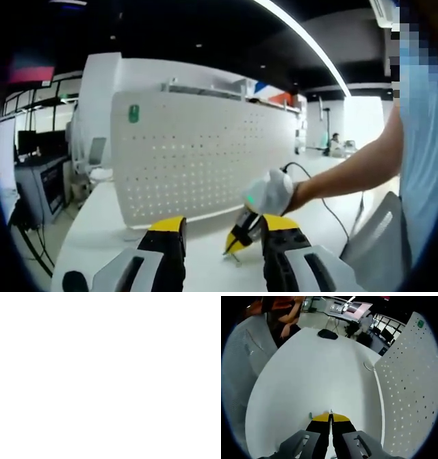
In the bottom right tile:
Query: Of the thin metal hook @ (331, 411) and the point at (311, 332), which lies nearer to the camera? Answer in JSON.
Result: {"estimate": "thin metal hook @ (331, 411)"}
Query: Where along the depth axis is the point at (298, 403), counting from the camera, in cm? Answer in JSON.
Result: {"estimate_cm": 13.0}
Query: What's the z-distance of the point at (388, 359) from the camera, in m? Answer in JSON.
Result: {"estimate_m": 0.192}
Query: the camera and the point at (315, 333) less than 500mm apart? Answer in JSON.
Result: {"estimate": true}
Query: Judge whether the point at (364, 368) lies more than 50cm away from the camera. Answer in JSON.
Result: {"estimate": false}
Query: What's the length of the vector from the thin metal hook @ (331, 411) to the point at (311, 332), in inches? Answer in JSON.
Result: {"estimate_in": 14.2}
